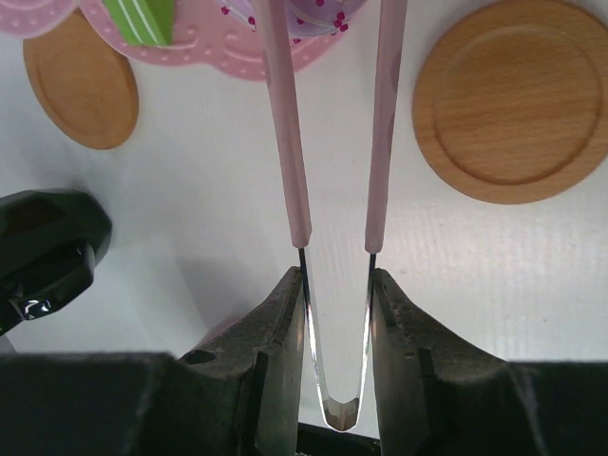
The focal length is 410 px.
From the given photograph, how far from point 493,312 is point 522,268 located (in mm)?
34

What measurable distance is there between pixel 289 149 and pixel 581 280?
0.577ft

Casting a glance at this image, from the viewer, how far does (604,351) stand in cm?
20.8

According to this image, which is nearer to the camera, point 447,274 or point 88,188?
point 447,274

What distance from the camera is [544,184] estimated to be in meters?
0.179

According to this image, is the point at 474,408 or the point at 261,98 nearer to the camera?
the point at 474,408

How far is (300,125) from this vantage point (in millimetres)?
229

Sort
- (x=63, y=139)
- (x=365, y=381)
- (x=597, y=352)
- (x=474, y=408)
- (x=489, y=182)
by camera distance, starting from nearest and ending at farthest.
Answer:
(x=474, y=408), (x=489, y=182), (x=597, y=352), (x=365, y=381), (x=63, y=139)

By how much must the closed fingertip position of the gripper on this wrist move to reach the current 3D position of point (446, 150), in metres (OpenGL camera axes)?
(0.056, 0.055, -0.045)

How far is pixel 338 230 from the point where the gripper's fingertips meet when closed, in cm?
10.2

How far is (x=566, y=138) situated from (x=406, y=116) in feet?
0.241

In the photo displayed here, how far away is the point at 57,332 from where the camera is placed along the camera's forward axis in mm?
474

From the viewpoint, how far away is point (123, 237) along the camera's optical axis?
346 millimetres

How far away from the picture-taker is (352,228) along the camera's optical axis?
0.803 ft

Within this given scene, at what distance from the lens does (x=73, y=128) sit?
11.92 inches

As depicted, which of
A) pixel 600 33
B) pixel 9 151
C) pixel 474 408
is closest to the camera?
pixel 474 408

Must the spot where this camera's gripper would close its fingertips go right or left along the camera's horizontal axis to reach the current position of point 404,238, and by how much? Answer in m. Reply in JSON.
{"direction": "right", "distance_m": 0.045}

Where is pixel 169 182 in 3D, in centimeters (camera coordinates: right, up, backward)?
(-9.2, 3.1, -29.5)

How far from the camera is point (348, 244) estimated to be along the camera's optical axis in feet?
0.825

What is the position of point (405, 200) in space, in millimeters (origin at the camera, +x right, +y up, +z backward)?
(56, 15, -221)

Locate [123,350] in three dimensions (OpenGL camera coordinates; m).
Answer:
(-0.179, -0.122, -0.428)

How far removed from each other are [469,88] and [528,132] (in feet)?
0.108

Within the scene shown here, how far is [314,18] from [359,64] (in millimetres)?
80

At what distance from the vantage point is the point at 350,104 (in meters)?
0.211

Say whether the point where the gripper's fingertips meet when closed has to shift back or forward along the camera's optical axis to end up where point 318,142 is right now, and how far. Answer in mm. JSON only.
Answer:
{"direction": "forward", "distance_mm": 80}

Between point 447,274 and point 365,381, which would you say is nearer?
point 447,274

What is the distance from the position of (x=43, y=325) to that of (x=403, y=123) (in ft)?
1.527
